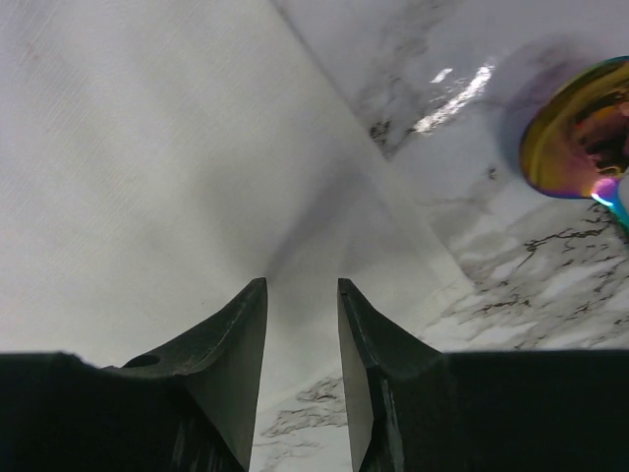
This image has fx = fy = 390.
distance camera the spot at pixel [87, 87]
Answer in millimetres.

129

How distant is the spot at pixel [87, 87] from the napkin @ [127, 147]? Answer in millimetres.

23

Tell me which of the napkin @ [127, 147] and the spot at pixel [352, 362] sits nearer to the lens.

spot at pixel [352, 362]

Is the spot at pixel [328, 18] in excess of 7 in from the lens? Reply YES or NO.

NO

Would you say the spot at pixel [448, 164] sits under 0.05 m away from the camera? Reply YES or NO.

NO

